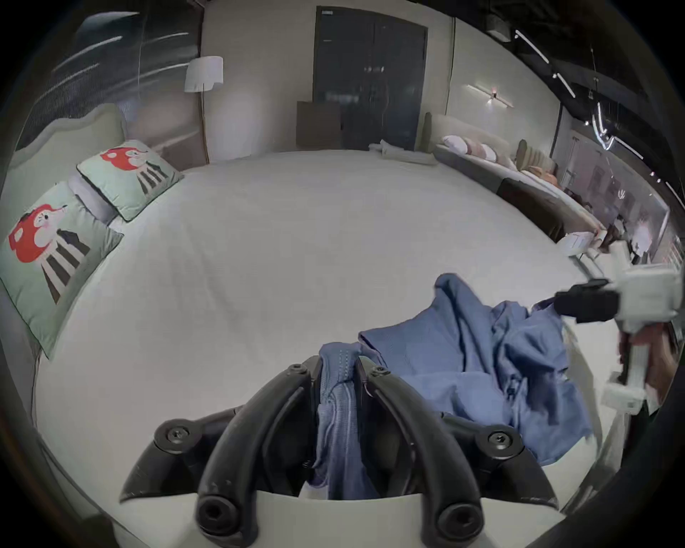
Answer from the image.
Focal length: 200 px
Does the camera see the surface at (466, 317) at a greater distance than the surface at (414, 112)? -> No.
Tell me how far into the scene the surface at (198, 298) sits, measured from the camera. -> About 23.7cm.
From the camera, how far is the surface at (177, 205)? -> About 47.4cm.
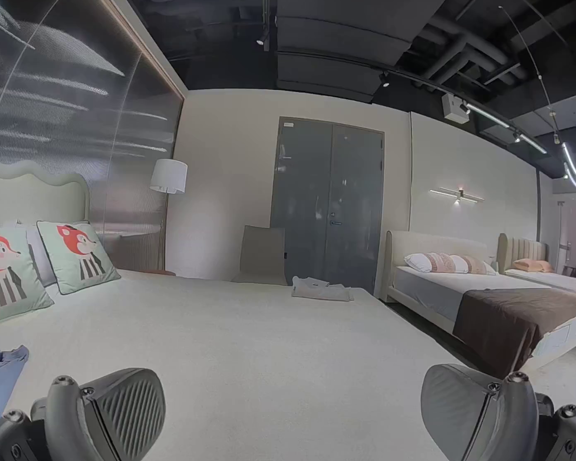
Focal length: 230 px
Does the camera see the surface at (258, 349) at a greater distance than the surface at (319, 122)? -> No.
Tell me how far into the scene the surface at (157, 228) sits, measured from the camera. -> About 260.3cm.
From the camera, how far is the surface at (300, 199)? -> About 295.3cm.
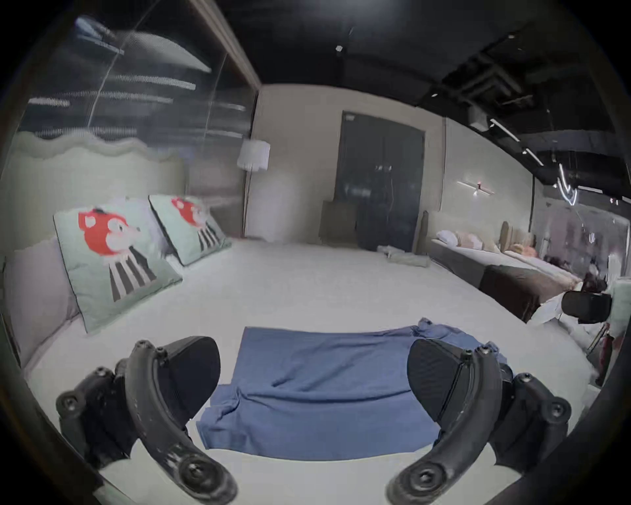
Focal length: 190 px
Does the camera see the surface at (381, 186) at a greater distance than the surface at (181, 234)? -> Yes.
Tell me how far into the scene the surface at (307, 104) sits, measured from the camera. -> About 233.8cm.
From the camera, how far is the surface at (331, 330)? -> About 45.3cm.
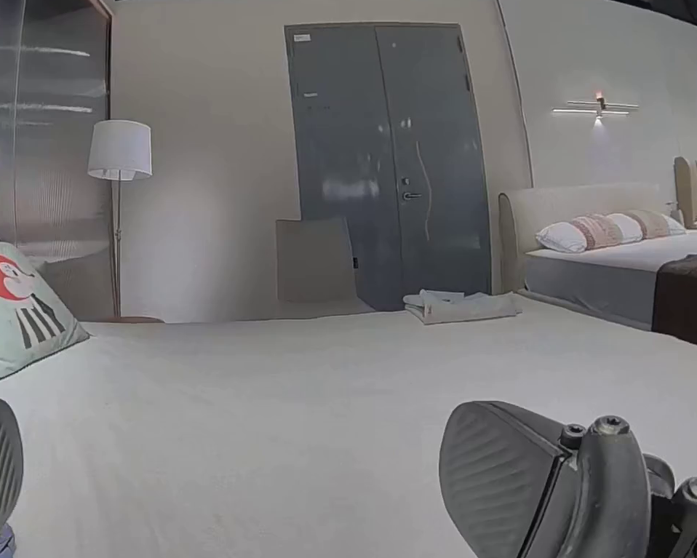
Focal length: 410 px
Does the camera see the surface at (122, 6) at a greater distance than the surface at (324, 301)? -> Yes.
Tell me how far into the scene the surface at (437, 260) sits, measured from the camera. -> About 313.9cm.
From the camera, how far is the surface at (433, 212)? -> About 308.6cm.
